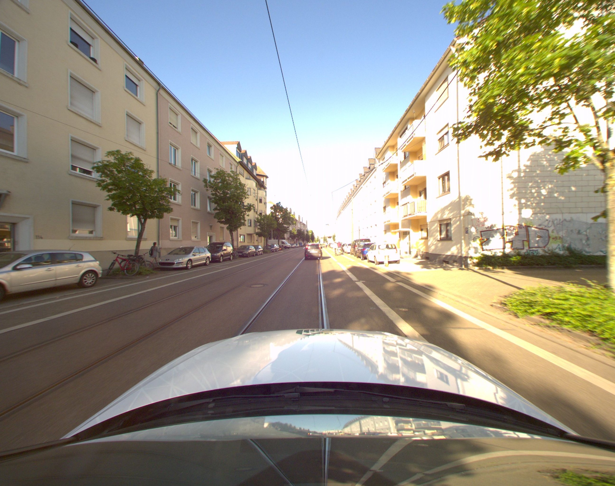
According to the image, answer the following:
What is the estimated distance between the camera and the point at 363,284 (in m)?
8.12

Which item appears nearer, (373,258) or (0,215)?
(0,215)

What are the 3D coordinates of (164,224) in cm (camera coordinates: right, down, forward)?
(-1179, -134, 1834)

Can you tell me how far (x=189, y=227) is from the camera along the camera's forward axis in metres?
22.0

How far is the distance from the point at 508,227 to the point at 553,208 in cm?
229

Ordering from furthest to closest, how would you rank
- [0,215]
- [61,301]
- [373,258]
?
[373,258] > [0,215] > [61,301]

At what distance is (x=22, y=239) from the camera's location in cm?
964

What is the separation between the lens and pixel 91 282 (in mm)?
8769

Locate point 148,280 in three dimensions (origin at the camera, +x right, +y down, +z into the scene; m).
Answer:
(-7.60, 1.77, 10.72)

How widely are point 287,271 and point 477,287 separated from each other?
27.3 ft

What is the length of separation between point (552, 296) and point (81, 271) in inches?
534

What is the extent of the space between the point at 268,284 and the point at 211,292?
6.45ft

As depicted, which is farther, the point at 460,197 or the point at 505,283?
the point at 460,197

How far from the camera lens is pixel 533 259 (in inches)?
443

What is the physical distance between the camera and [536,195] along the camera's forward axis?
1167 cm

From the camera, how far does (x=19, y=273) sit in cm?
673

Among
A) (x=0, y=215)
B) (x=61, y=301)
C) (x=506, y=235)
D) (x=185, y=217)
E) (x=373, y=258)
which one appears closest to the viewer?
(x=61, y=301)

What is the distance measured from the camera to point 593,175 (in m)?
11.6

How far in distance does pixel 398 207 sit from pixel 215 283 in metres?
20.2

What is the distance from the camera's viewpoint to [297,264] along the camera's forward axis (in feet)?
53.6

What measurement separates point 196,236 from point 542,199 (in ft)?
87.0

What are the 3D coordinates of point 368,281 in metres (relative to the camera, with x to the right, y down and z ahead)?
(2.26, 1.54, 9.13)

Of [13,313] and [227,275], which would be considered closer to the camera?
[13,313]
